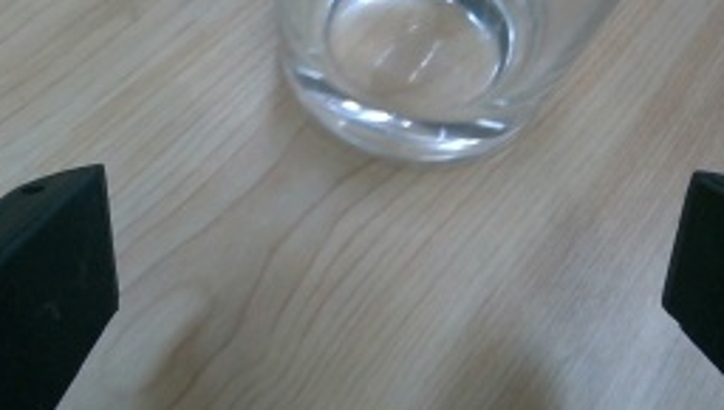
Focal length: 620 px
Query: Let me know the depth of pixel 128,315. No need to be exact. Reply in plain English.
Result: Pixel 128,315 lies at roughly 12 cm from the camera.
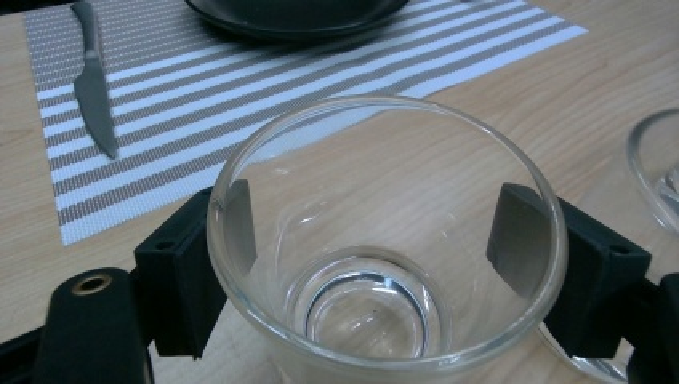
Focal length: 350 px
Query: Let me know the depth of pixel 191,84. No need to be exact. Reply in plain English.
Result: Pixel 191,84 lies at roughly 26 cm from the camera.
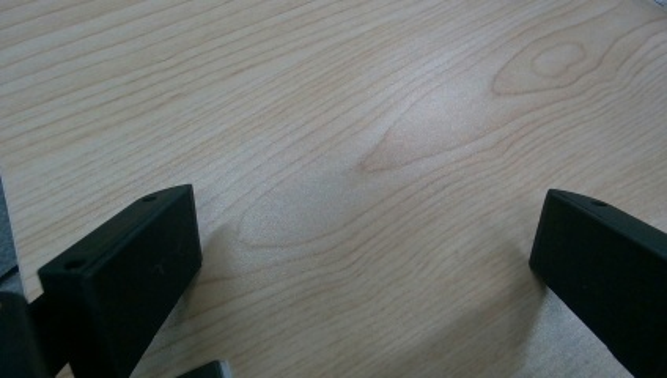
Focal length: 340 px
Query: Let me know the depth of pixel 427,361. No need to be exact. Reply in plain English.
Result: Pixel 427,361 lies at roughly 9 cm from the camera.
